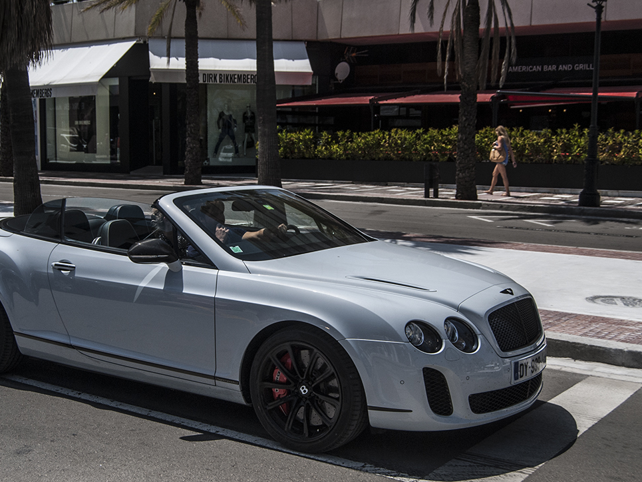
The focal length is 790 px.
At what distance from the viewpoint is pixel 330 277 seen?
4518 mm

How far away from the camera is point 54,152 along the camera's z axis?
123 feet

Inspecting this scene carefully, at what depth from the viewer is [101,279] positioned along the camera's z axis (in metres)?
5.11

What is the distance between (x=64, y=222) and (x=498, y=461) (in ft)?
11.1

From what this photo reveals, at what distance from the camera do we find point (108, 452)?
4.39m

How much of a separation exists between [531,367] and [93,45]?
33324mm

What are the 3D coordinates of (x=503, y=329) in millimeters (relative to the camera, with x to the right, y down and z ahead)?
(1015, 494, 4461)

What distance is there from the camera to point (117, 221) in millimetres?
5446

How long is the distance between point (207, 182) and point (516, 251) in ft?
59.9

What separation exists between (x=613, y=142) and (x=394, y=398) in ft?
70.2

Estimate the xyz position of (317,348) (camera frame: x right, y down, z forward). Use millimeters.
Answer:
(-18, 576, 4250)

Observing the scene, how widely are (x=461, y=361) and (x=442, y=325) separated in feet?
0.68

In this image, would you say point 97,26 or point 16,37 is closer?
point 16,37

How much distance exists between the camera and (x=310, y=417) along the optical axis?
174 inches

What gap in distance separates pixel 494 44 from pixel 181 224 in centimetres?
2226

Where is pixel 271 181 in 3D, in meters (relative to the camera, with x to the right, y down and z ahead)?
(-0.99, -1.20, 15.96)

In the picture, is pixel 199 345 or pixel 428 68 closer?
pixel 199 345

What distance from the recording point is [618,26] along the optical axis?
28.1m

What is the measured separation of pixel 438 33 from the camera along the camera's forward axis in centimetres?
3035

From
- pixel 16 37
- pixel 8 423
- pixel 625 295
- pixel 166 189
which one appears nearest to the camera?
pixel 8 423

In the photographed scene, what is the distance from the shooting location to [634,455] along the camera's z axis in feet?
14.8

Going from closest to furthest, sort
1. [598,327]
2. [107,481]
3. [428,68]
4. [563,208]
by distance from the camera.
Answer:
[107,481]
[598,327]
[563,208]
[428,68]

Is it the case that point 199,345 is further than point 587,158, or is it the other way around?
point 587,158
